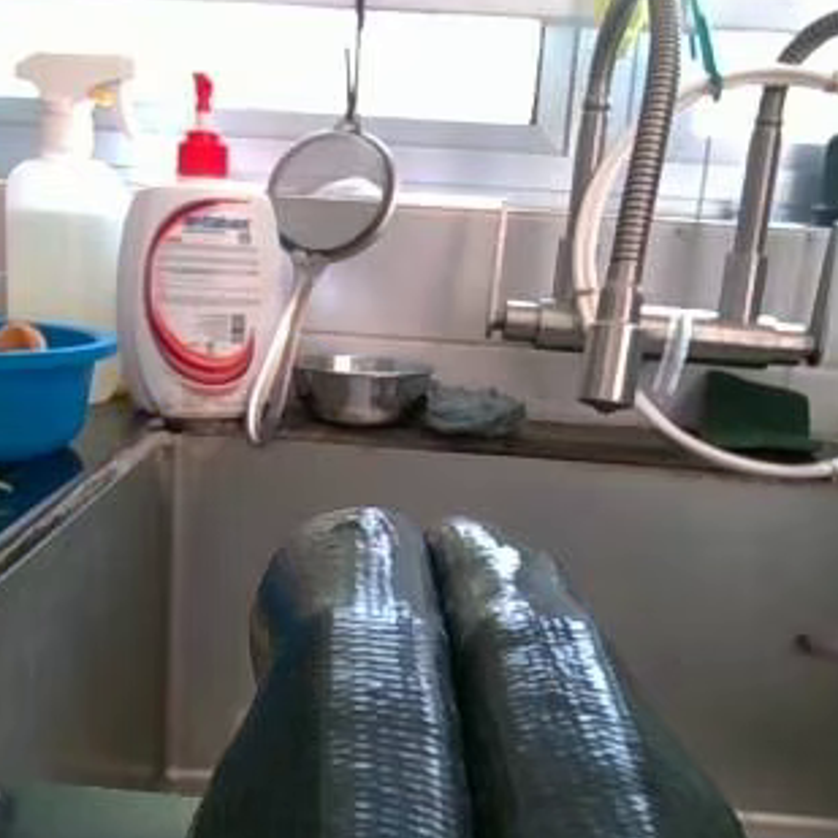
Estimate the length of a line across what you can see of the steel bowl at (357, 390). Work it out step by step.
Physical size ≈ 7.6 cm
Endpoints: (299, 390), (427, 390)
Size in the image = 427 - 299 = 128 px
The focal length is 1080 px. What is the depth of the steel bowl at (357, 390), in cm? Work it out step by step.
Depth = focal length * physical size / size in the image = 1080 * 7.6 / 128 = 64.1 cm
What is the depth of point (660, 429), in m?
0.598
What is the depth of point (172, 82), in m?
0.625
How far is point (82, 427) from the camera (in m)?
0.578
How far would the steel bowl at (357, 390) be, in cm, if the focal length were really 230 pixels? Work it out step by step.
Depth = focal length * physical size / size in the image = 230 * 7.6 / 128 = 13.7 cm
